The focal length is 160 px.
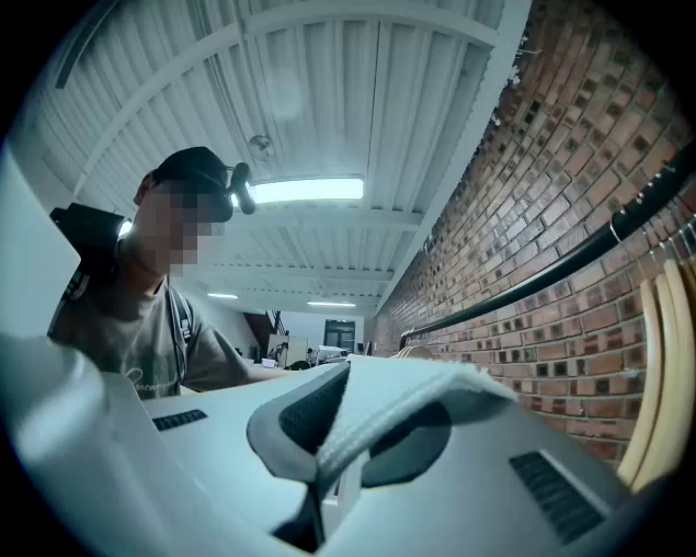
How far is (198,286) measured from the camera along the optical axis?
3.76m

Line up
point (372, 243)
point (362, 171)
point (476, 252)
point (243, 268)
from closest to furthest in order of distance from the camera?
1. point (476, 252)
2. point (362, 171)
3. point (372, 243)
4. point (243, 268)

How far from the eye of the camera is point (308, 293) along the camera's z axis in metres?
4.26

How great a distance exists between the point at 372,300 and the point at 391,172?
3.12 metres

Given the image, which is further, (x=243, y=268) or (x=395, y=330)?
(x=243, y=268)

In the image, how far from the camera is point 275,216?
5.818 ft

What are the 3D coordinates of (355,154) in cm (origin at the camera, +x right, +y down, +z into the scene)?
(5.8, -104.4, 120.2)

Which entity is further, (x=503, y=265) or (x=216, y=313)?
(x=216, y=313)

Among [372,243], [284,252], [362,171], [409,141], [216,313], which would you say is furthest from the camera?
[216,313]

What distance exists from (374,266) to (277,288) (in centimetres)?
267.3

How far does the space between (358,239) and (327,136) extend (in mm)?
1351

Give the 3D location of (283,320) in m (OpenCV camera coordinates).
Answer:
(-2.162, 1.403, 5.245)

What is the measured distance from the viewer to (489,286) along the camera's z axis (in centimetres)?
65.1

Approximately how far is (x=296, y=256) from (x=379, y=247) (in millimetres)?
1394

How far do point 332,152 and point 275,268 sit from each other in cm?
248.9

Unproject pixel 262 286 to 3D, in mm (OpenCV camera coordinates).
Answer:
(-2255, 212, 4104)

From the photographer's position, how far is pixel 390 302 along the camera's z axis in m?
2.84

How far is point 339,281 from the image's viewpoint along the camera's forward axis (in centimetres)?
353.9

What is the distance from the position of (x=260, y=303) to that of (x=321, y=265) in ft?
8.41

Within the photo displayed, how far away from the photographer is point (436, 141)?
100.3 centimetres

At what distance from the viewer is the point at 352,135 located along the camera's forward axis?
1.06 metres

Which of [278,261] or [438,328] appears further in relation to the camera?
[278,261]

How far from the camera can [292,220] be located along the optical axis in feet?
5.73
